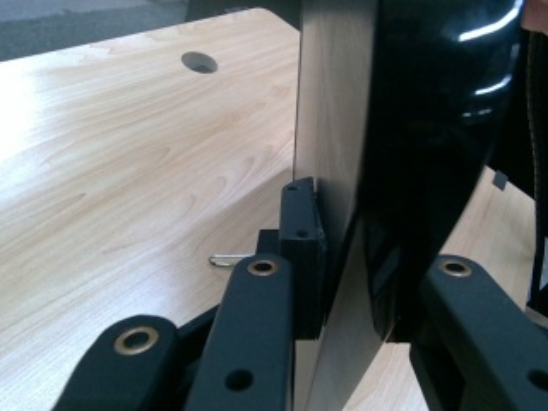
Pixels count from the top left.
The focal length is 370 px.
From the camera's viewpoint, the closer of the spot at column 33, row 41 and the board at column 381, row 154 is the board at column 381, row 154.
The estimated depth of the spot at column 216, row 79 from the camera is 500 millimeters.
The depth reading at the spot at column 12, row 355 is 246 millimeters.
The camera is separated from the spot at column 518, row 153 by 589 millimeters.
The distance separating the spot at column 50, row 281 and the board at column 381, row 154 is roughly 295 millimeters.
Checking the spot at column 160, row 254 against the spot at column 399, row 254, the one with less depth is the spot at column 399, row 254.
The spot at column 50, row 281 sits 280 millimeters from the camera.
